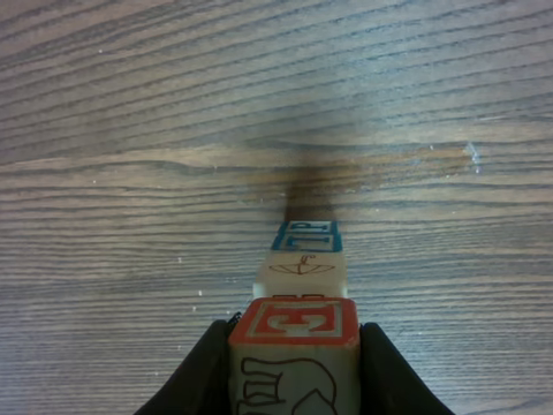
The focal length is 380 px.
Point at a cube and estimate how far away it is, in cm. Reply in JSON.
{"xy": [294, 339], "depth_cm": 8.0}
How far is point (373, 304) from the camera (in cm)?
21.3
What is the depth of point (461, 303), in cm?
21.0
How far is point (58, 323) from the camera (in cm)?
22.7
